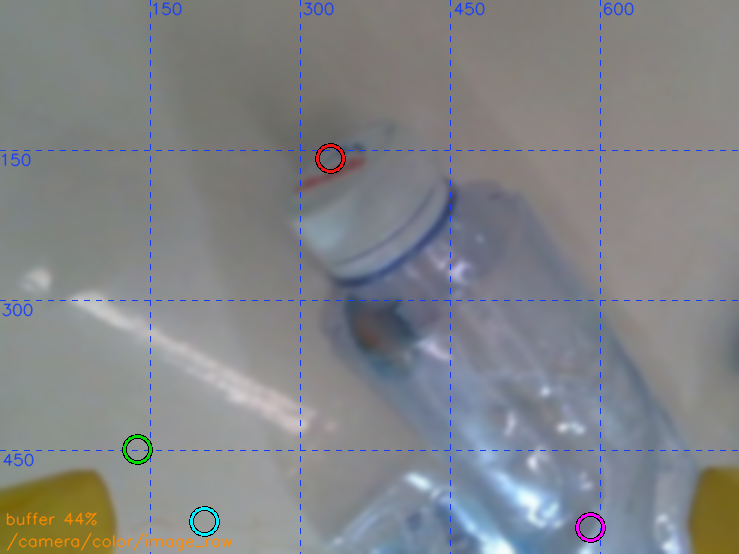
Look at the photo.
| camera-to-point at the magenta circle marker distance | 15.6 cm |
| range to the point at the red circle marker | 12.5 cm |
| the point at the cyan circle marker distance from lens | 18.1 cm |
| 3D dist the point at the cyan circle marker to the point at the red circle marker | 11.6 cm |
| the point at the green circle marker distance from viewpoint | 16.8 cm |
